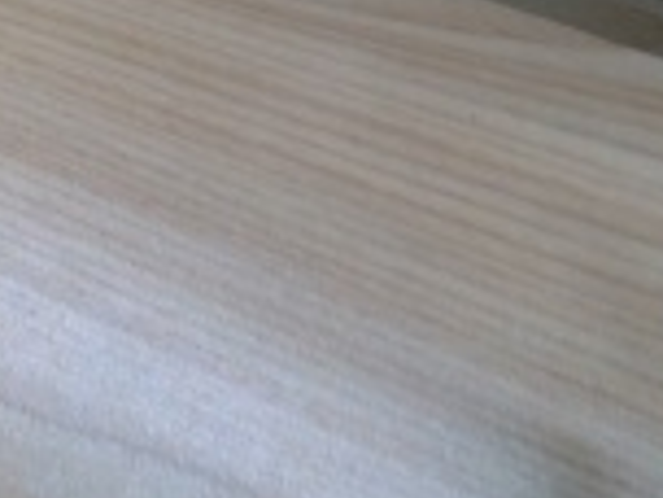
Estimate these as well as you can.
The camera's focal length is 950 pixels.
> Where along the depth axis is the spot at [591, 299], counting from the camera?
13.3 centimeters.
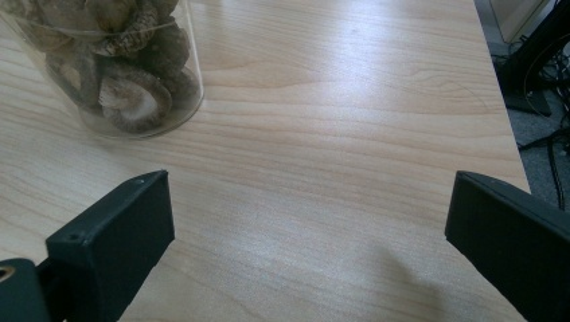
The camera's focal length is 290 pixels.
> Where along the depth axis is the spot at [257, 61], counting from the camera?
17.5 centimeters.
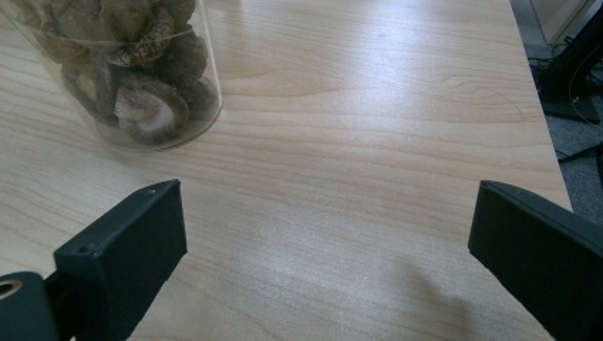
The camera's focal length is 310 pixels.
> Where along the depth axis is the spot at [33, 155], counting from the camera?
13.4 centimeters.
